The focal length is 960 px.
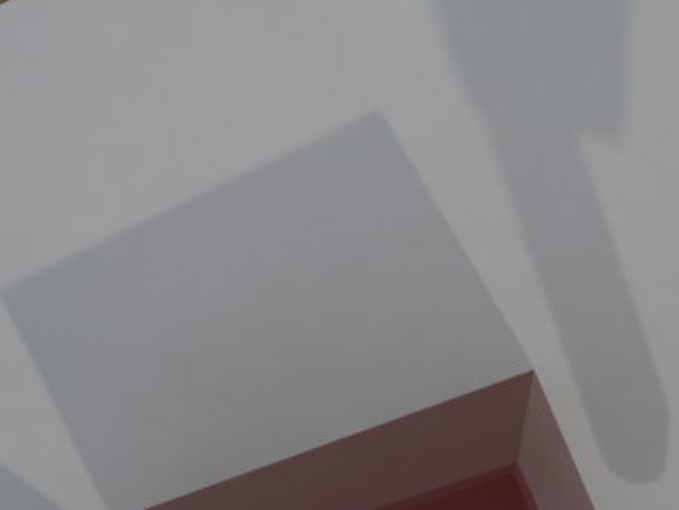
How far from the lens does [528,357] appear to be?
0.144 m

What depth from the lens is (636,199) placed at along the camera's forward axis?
13.6 cm

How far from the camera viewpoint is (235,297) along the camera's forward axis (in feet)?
0.506

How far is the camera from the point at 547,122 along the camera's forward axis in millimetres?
137

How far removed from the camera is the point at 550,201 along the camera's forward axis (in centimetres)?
13.9

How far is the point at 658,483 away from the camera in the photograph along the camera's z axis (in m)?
0.143

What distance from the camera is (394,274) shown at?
147mm

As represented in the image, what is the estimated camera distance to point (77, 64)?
0.153 meters
